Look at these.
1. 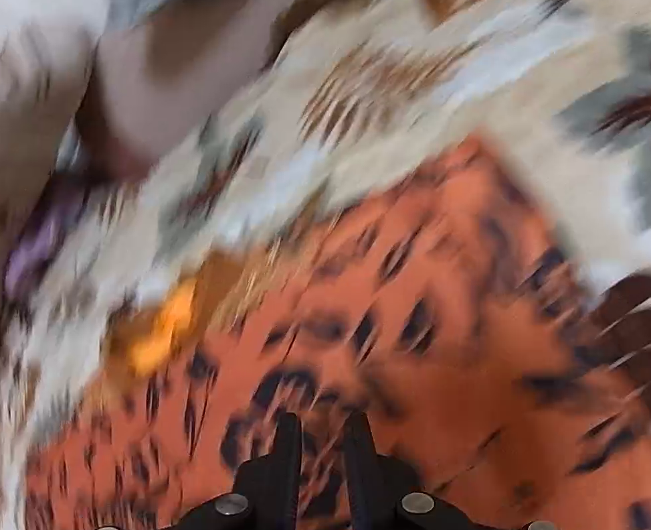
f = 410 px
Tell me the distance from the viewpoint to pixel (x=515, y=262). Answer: Around 0.15 meters.
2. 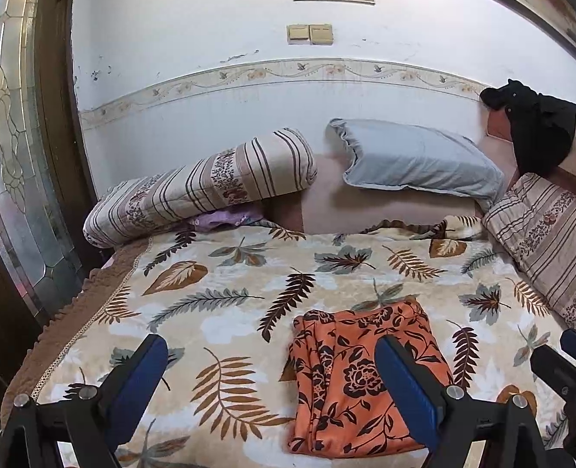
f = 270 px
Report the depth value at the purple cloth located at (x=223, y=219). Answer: It's about 0.72 meters away.
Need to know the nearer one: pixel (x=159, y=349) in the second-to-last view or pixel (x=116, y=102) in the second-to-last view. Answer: Pixel (x=159, y=349) in the second-to-last view is the nearer one.
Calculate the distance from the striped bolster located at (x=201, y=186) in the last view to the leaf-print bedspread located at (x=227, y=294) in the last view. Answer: I get 0.28 meters.
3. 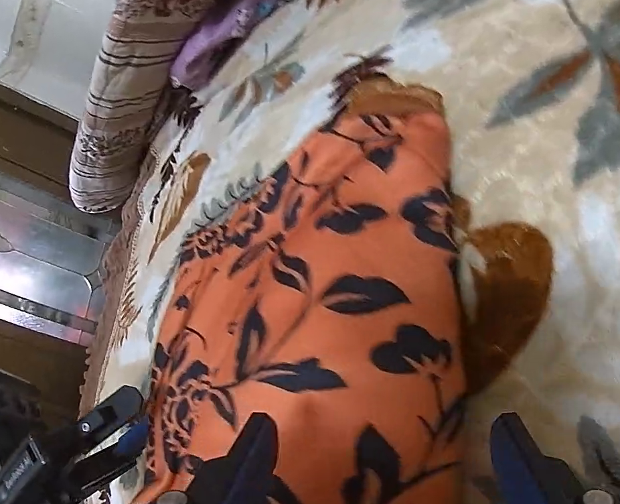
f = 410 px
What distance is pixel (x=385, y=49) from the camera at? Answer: Its depth is about 0.30 meters.
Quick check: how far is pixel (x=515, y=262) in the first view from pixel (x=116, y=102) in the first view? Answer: 0.52 meters or so.
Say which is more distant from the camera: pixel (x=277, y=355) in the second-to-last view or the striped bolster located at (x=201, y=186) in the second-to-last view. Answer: My answer is the striped bolster located at (x=201, y=186) in the second-to-last view.
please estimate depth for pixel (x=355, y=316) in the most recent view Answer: The camera is 0.15 meters from pixel (x=355, y=316) in the most recent view.
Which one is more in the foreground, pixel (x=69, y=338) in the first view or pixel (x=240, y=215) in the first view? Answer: I'd say pixel (x=240, y=215) in the first view.
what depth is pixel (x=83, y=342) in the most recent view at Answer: That's 0.94 meters.
